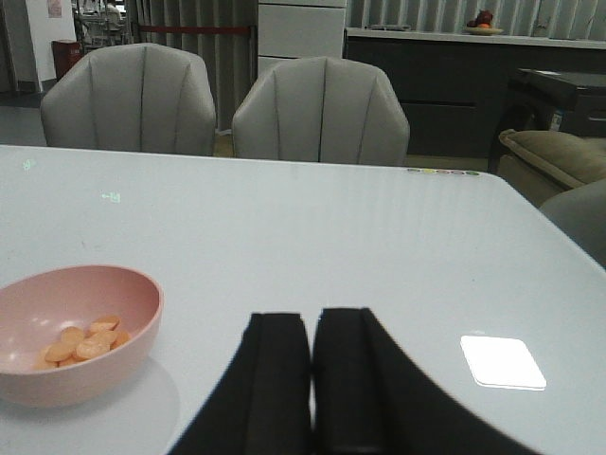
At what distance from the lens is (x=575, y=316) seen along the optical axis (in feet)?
1.56

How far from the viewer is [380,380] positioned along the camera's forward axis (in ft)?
0.29

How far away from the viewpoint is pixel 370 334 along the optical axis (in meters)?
0.10

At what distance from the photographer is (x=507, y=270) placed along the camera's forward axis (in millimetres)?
558

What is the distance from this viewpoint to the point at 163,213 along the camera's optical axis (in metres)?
0.66

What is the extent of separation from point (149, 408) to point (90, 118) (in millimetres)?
1193

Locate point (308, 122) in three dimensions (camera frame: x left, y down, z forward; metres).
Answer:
(-0.023, -0.269, 1.340)

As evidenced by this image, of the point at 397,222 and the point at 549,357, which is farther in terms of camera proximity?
the point at 397,222

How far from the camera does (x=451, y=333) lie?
439 millimetres

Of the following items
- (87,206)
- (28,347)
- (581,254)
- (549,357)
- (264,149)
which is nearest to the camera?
(28,347)

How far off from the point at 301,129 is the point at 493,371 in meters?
1.03

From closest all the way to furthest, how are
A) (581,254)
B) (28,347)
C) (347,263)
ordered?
(28,347) < (347,263) < (581,254)

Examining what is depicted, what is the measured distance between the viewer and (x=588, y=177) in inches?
48.32

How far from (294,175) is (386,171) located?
0.18 meters

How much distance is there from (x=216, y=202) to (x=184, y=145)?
0.68 metres

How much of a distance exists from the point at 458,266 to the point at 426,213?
0.532ft

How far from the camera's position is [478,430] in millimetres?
71

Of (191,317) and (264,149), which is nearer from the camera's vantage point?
(191,317)

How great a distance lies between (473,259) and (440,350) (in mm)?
197

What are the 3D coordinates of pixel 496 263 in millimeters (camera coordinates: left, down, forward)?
(-241, 57, 574)

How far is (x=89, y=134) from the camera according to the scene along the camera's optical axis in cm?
134.6

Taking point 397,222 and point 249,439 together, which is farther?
point 397,222

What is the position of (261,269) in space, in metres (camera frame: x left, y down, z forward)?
(0.043, 0.060, 0.528)
